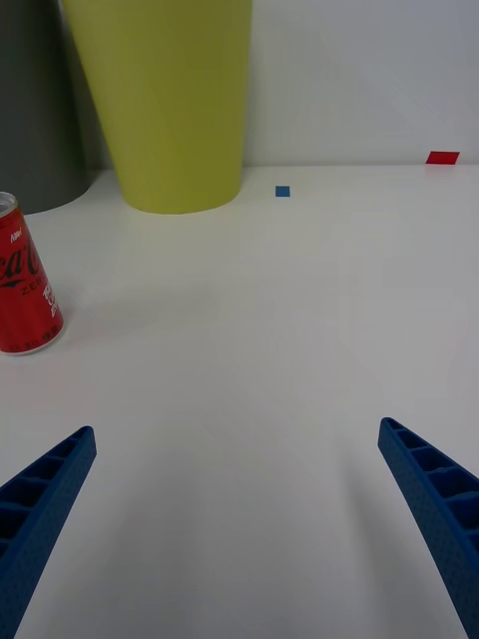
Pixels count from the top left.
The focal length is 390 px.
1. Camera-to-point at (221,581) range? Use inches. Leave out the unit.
6.7
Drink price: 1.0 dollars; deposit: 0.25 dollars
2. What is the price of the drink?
1.0 dollars
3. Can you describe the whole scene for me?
A red Coca-Cola can stands at the left of a plain white surface, with a large yellow-green container and a dark gray one behind it. There is a small blue square and a small red patch toward the back, near a white wall. Two blue gripper fingers reach in from the bottom corners.
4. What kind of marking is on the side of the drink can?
Dark logo lettering and small white text
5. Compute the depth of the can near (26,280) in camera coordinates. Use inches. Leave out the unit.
10.0
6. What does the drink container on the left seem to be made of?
It seems to be made of metal, probably aluminum.
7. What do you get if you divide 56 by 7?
Dividing 56 by 7 gives 8.
